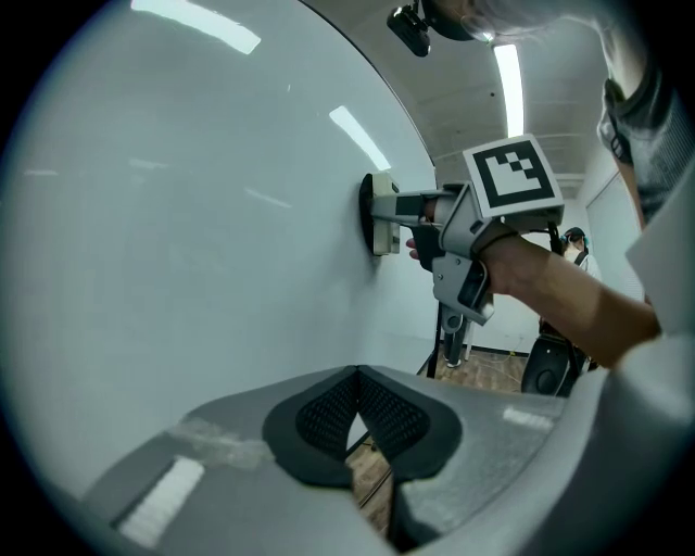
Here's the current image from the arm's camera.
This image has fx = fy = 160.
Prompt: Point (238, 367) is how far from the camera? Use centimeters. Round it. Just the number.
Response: 10

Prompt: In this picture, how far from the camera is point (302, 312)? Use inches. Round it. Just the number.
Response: 6

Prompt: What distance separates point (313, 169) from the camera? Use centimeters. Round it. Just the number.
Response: 16

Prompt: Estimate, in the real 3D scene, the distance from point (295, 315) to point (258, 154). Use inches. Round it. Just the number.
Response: 6

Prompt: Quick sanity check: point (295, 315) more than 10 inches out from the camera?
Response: no

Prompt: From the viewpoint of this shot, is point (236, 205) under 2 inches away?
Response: no

